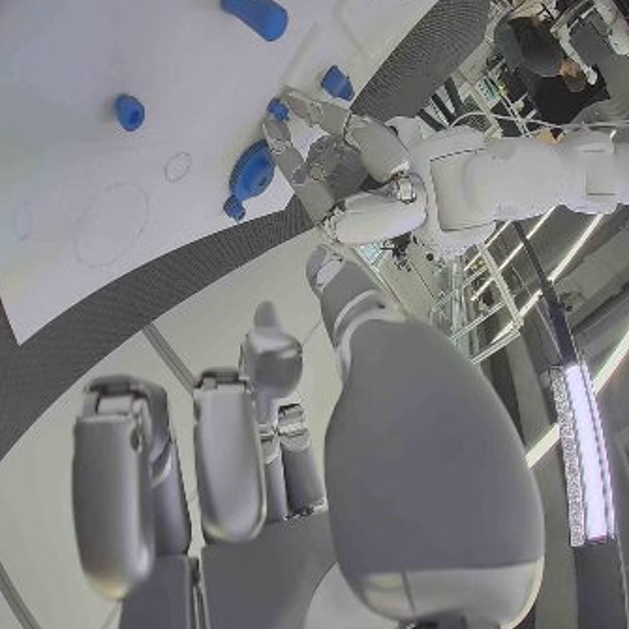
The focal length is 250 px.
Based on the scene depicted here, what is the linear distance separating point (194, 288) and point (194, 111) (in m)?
0.25

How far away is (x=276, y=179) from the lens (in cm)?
34.4

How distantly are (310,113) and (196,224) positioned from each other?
154 millimetres

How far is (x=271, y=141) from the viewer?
228 mm

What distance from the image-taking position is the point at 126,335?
0.28 m

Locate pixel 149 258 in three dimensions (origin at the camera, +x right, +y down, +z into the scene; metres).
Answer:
(-0.170, -0.051, 0.231)

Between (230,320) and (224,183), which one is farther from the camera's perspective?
(230,320)

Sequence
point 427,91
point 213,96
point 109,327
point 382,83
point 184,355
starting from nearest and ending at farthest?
1. point 213,96
2. point 109,327
3. point 382,83
4. point 427,91
5. point 184,355

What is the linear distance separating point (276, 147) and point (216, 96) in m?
0.07

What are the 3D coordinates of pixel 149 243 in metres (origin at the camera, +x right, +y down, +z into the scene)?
(-0.161, -0.060, 0.217)

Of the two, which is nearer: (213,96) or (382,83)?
(213,96)

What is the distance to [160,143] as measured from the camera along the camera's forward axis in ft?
0.50

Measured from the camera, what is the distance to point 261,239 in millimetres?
475

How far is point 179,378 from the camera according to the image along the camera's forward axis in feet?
3.18

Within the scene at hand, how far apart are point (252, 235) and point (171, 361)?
78.7cm

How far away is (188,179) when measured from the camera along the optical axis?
20.6 cm

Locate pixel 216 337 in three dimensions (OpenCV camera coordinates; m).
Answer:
(-0.470, 0.078, 1.166)

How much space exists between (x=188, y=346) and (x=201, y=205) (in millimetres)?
948

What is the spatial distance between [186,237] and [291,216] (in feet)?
0.93

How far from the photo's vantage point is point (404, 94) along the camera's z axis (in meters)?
0.42

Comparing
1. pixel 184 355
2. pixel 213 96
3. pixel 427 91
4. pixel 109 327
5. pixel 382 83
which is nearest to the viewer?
pixel 213 96

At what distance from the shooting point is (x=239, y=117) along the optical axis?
199mm

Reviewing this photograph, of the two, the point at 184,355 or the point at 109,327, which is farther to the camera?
the point at 184,355
